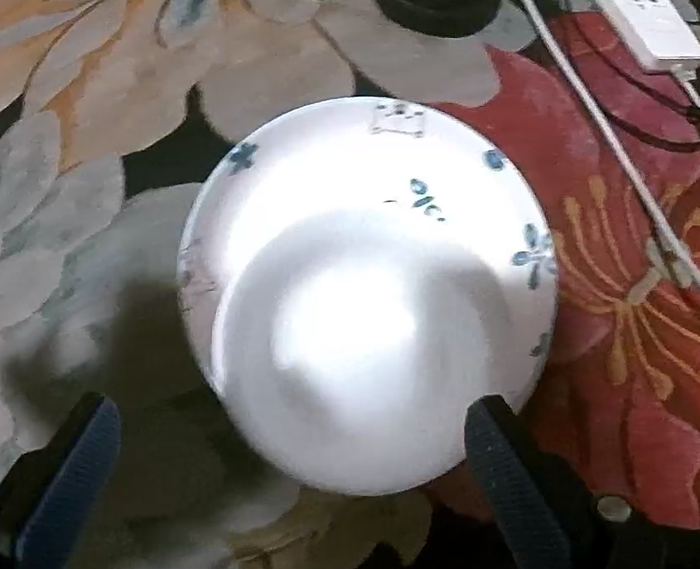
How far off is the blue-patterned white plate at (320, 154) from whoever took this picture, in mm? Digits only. 264
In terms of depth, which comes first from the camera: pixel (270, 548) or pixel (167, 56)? pixel (270, 548)
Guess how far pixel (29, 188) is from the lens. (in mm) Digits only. 297
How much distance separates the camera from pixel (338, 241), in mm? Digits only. 192
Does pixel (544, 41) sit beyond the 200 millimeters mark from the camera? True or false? True.
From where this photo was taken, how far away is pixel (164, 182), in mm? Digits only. 304
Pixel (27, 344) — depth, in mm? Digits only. 269
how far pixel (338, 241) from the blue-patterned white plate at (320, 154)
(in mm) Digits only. 90
